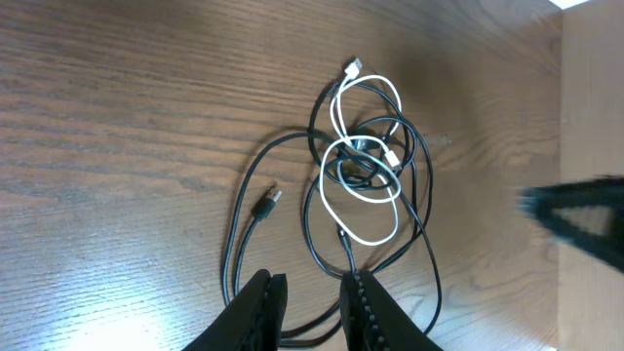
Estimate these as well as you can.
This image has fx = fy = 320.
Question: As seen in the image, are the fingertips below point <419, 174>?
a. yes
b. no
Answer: a

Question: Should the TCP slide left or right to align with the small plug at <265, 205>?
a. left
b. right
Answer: a

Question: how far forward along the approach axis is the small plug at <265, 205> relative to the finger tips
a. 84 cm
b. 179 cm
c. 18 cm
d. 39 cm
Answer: c

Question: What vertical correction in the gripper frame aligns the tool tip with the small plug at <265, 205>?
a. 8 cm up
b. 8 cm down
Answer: b

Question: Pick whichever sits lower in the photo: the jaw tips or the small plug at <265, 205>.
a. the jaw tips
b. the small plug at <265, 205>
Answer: a

